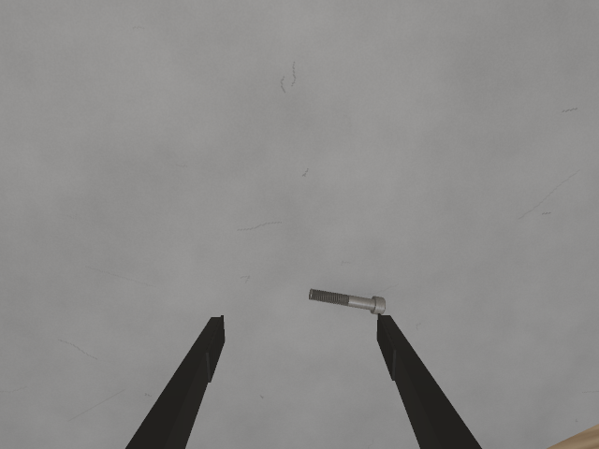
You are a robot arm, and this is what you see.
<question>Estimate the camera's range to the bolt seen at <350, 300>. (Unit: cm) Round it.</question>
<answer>About 20 cm.</answer>
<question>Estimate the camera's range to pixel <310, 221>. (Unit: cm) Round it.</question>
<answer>About 19 cm.</answer>
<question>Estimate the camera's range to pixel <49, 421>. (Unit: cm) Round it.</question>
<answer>About 22 cm.</answer>
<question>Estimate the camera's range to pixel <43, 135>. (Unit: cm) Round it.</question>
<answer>About 17 cm.</answer>
